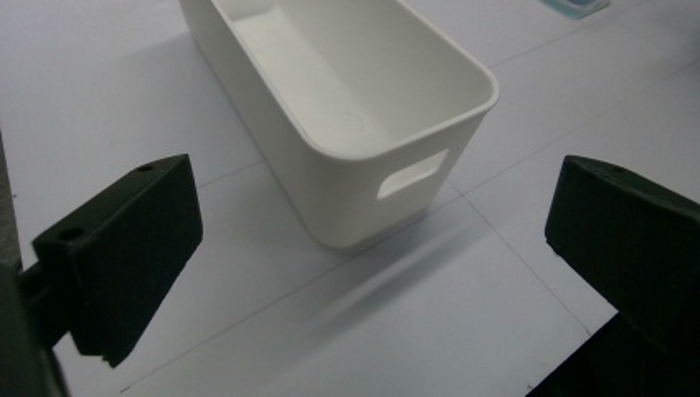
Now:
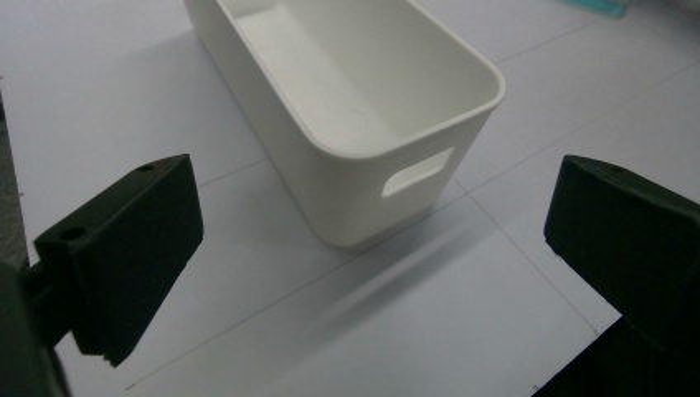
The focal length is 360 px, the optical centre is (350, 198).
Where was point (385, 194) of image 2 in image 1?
[380, 196]
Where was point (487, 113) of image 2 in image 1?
[482, 115]
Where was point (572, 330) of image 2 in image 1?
[565, 329]
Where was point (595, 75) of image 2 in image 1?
[587, 78]
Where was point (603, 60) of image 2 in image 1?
[595, 64]
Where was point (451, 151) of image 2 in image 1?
[446, 153]
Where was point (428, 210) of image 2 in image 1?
[423, 212]
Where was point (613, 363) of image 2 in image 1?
[605, 362]
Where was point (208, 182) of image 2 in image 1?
[204, 184]
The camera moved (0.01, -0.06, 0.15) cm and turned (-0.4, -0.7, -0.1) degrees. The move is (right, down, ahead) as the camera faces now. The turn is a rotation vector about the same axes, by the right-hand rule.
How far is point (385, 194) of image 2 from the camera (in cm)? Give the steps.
Same point in image 1: (380, 196)
Lens distortion: small
With the camera's turn undone = (380, 196) rotated by (0.4, 0.7, 0.1) degrees = (384, 194)
Shift in x = 384 - 385 = -1 px, too small to triangulate
Estimated depth ≈ 17.2 cm
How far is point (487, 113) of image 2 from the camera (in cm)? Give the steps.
Same point in image 1: (482, 115)
Lens distortion: small
With the camera's turn undone = (482, 115) rotated by (0.4, 0.7, 0.1) degrees = (487, 112)
Shift in y = 112 - 113 = -1 px, too small to triangulate
Estimated depth ≈ 15.4 cm
